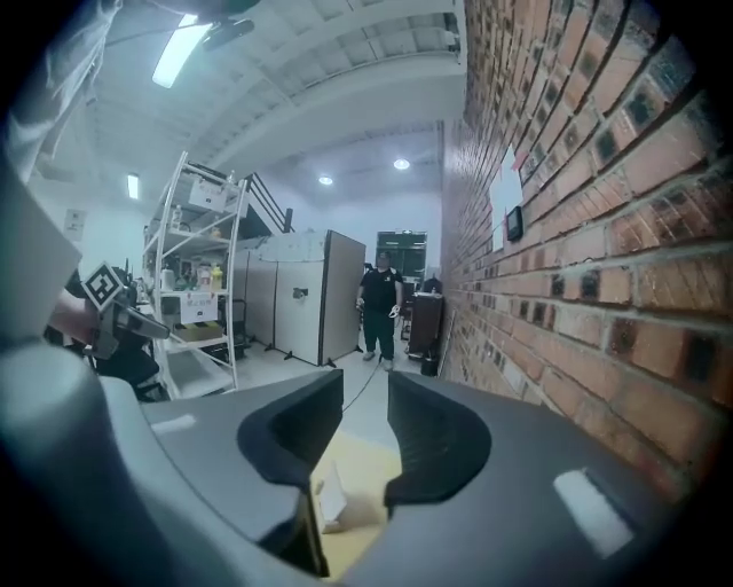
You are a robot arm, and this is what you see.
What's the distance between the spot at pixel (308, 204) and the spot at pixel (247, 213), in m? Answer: 2.219 metres
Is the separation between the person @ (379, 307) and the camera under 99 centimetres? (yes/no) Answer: No
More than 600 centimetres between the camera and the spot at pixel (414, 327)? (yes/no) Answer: No
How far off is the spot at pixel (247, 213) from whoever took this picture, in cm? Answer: 360.4 centimetres
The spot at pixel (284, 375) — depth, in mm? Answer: 1837 millimetres
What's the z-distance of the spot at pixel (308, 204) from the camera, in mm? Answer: 5344 millimetres
